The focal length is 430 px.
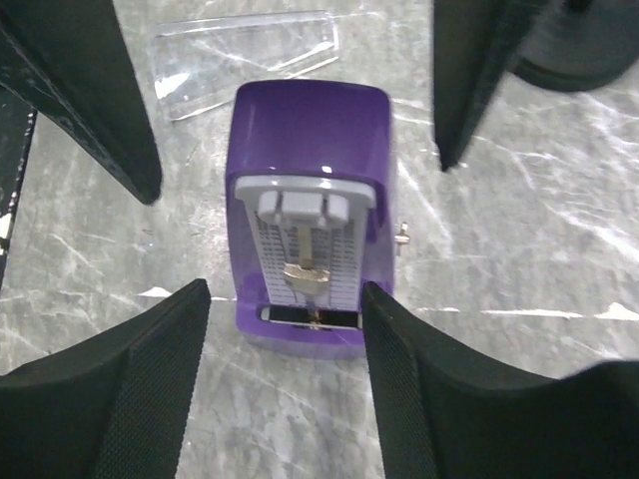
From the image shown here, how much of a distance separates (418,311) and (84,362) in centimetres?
23.6

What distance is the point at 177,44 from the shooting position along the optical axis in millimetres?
334

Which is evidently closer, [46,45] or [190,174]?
[46,45]

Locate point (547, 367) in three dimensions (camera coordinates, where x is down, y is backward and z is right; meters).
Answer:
(0.080, -0.276, 0.142)

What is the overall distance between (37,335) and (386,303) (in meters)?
0.273

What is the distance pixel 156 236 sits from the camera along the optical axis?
0.300m

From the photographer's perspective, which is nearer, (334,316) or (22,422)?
(22,422)

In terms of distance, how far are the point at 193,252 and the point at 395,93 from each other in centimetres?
18.6

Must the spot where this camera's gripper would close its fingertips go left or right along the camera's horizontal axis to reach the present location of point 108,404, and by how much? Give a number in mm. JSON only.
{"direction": "left", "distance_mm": 23}

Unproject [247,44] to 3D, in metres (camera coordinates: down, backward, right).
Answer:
(-0.152, -0.332, -0.057)

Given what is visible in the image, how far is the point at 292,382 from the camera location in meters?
0.277

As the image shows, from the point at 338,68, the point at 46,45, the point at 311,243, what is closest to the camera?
the point at 46,45

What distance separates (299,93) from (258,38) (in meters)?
0.265

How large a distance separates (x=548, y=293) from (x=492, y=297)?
36mm

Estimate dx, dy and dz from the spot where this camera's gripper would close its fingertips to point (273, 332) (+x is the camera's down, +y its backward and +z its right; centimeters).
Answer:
(3.0, -7.2, -1.1)

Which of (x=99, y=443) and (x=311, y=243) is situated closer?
(x=99, y=443)

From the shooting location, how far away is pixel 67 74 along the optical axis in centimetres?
9.0

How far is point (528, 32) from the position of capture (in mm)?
92

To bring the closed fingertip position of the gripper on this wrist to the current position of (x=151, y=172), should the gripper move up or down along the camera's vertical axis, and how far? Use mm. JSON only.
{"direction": "up", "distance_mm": 38}

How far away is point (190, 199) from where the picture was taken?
30.5 cm

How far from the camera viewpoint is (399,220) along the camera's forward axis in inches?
11.79

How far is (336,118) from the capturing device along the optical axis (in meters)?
0.101

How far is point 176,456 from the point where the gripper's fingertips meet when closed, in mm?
59

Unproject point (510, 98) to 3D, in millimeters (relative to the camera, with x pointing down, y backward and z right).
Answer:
(-102, -318, 138)

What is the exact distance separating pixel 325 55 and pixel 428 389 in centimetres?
30.5

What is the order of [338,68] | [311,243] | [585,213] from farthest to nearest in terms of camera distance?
[338,68] > [585,213] > [311,243]

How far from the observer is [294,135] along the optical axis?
0.327 ft
